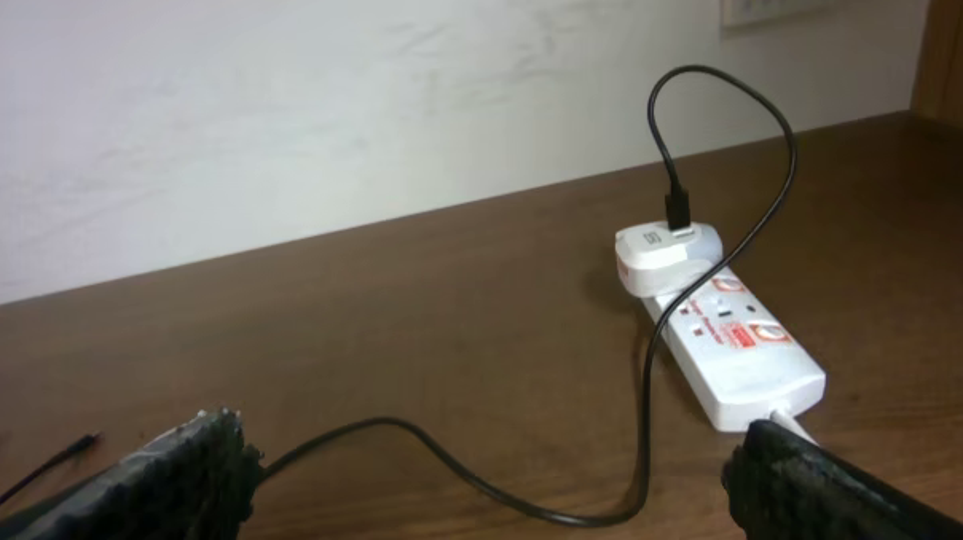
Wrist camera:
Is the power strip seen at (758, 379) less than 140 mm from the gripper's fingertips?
No.
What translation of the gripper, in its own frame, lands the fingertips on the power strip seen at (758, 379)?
Right 142 mm, down 109 mm, forward 156 mm.
